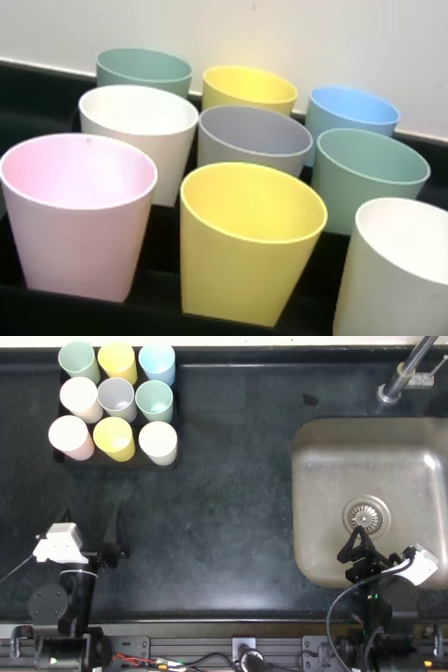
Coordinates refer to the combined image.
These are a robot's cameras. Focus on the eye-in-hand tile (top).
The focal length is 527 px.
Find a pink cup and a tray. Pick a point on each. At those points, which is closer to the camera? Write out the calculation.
Pink cup: at (80, 218), depth: about 24.1 cm
Tray: at (148, 331), depth: about 26.9 cm
Comparison: 24.1 < 26.9
Closer to the camera: pink cup
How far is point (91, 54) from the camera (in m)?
0.473
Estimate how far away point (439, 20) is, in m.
0.467
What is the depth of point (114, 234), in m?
0.258
